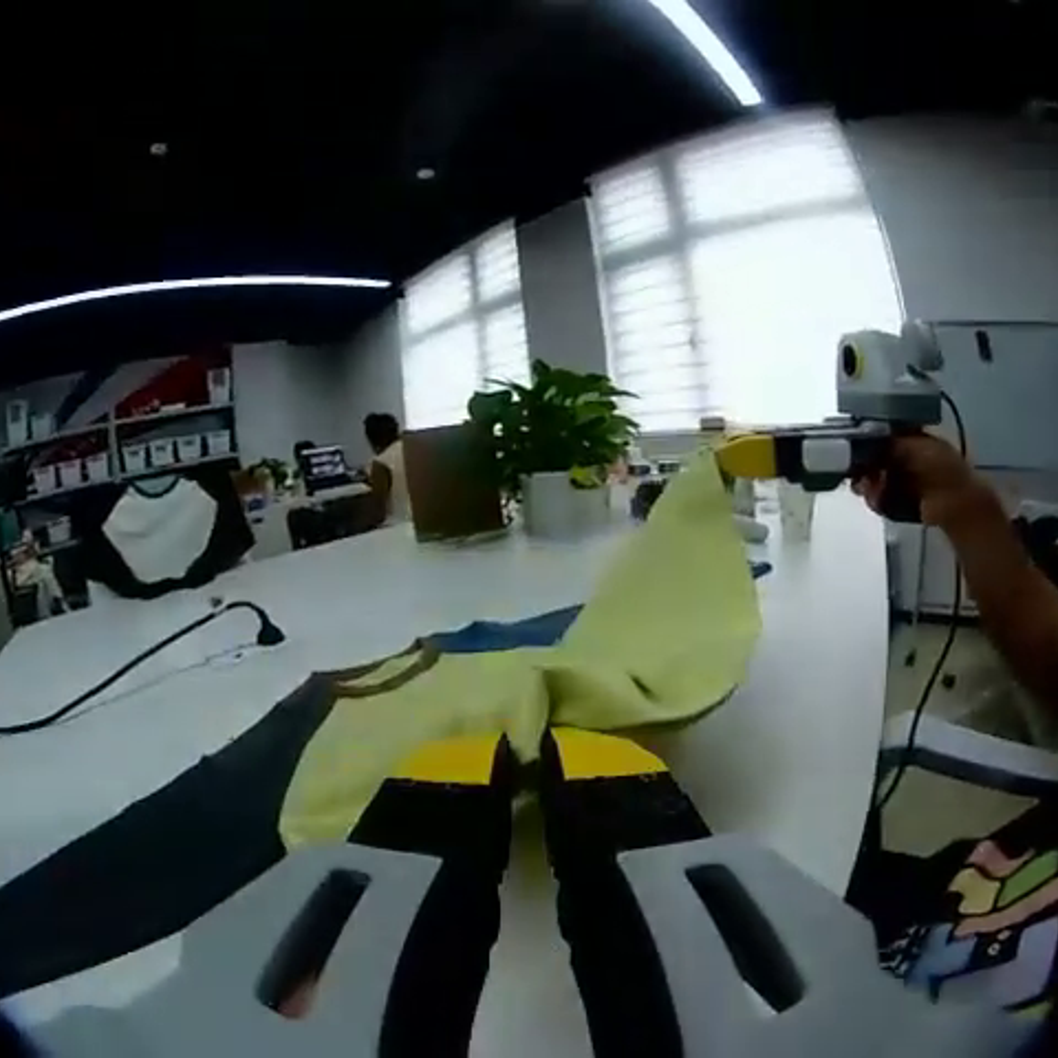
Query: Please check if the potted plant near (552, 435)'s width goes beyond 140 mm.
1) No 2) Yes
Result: 2) Yes
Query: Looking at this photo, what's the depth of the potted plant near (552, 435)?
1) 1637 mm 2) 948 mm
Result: 2) 948 mm
